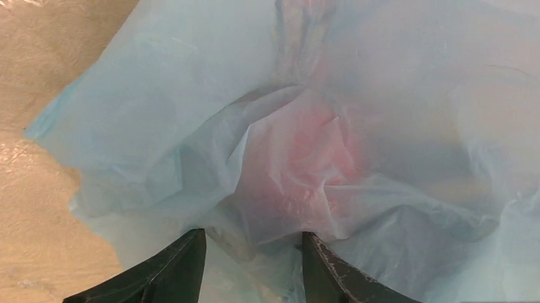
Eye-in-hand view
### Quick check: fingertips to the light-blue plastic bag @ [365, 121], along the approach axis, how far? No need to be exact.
0.06 m.

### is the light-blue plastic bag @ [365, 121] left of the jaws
No.

